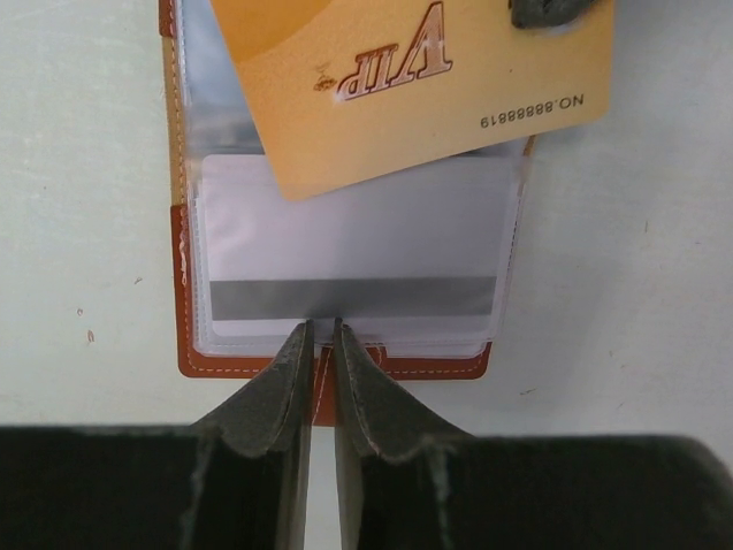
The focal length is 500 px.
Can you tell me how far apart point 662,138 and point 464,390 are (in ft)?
0.34

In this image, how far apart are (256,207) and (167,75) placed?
41 mm

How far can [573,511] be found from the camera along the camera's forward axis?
0.102 ft

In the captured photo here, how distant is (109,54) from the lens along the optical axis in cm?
12.1

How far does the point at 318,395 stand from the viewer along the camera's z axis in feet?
0.52

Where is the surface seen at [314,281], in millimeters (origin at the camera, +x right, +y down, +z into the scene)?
(-15, 2, 143)

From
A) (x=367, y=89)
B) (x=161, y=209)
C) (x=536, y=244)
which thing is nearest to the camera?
(x=367, y=89)

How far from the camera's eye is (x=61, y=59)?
0.391 ft

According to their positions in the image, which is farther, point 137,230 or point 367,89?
point 137,230

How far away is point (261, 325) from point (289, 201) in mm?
39

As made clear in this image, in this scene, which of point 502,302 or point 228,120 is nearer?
point 228,120

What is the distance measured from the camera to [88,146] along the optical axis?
128mm

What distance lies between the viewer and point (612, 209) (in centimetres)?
16.6

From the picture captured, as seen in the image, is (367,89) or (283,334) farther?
(283,334)

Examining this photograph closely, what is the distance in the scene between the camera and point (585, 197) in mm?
163

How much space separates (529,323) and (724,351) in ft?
0.28

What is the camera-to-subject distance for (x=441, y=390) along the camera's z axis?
0.18 m

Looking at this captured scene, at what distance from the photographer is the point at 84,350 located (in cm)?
15.0

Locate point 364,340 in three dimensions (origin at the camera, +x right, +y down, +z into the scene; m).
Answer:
(-0.001, 0.020, 0.154)

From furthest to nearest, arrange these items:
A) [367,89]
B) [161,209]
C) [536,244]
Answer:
[536,244] → [161,209] → [367,89]

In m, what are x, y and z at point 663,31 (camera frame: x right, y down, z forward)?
(0.084, -0.069, 0.147)

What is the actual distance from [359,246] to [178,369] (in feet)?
0.24

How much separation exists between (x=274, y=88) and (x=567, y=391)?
15.3cm
